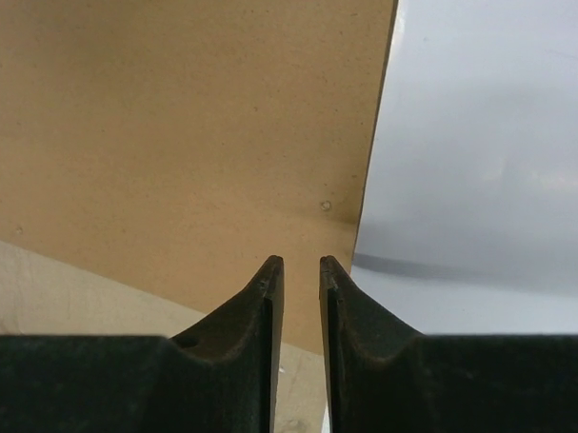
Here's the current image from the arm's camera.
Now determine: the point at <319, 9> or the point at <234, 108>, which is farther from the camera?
point at <234, 108>

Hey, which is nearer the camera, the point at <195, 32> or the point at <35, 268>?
point at <195, 32>

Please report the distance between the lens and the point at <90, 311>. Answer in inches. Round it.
11

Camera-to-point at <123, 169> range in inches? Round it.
8

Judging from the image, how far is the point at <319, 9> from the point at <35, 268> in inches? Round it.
10

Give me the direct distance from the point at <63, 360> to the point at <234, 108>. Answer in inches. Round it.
6

